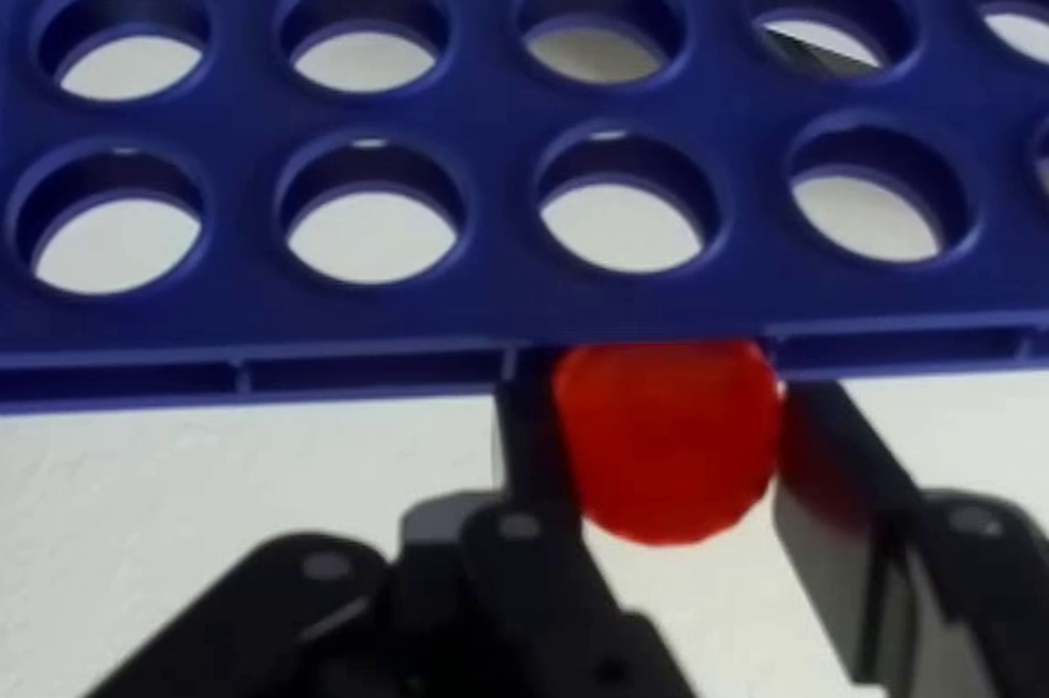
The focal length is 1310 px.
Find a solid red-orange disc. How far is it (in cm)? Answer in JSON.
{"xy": [668, 407], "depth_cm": 15.6}
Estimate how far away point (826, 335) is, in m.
0.166
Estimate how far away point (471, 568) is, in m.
0.121
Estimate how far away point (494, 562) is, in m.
0.120
